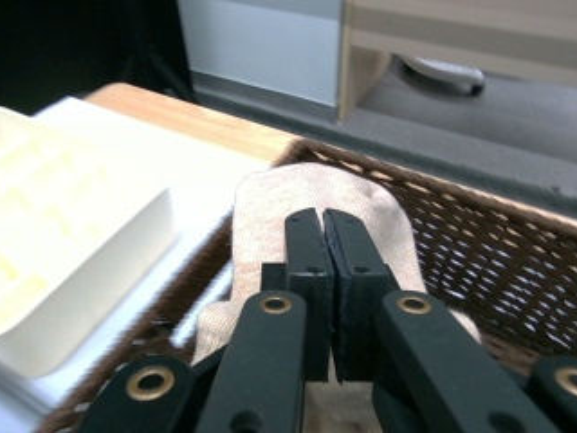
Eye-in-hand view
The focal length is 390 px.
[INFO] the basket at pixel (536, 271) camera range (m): 0.27
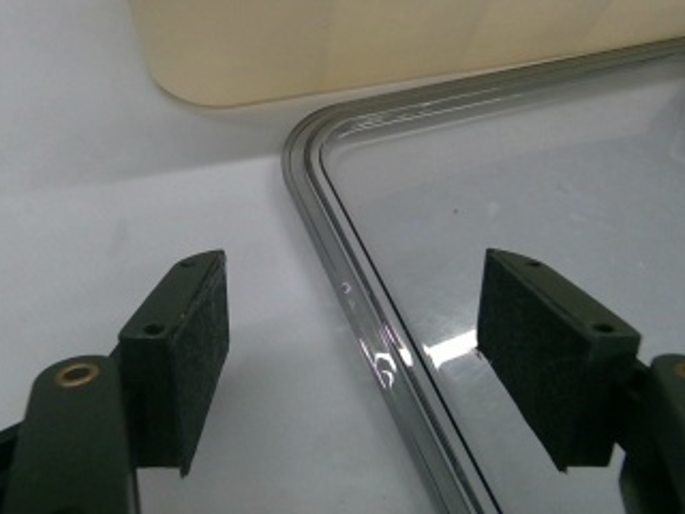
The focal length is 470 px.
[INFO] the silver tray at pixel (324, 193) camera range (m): 0.15
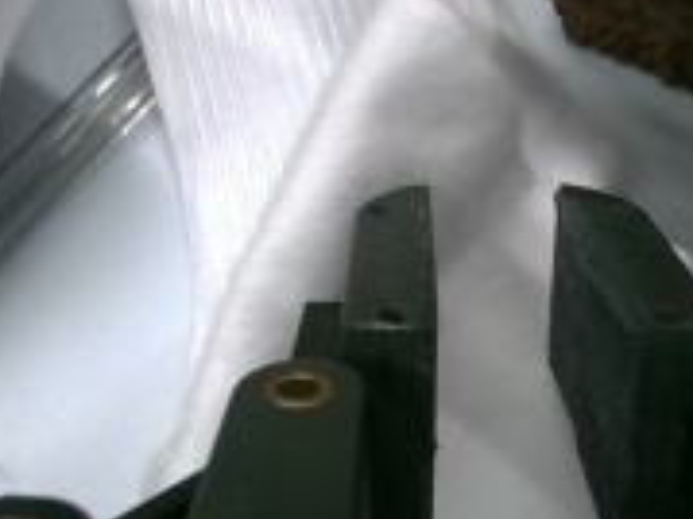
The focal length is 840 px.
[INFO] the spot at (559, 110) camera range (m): 0.14
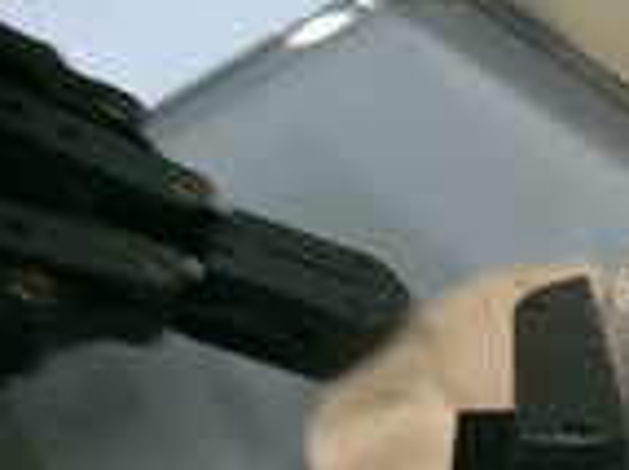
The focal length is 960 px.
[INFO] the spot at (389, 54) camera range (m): 0.30
